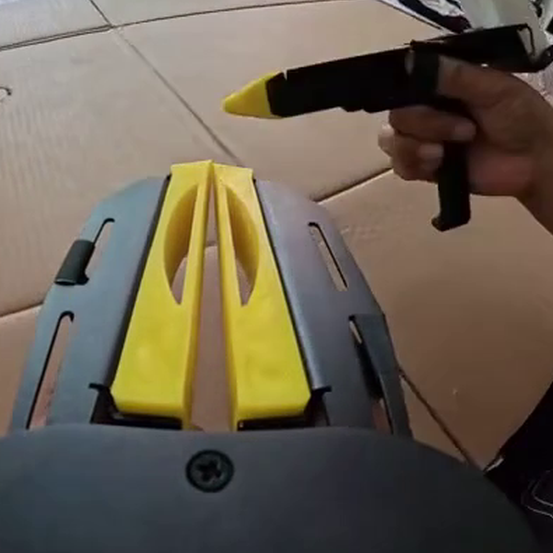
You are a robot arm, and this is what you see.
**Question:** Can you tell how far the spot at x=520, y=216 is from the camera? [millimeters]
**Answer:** 413

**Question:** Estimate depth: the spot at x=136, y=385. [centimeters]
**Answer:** 7.0

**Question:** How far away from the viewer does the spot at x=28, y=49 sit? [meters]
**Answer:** 0.445

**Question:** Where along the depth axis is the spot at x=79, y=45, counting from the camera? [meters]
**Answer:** 0.469

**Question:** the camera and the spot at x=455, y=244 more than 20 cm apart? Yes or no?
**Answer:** yes

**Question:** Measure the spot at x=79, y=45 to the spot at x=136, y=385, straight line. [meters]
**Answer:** 0.602

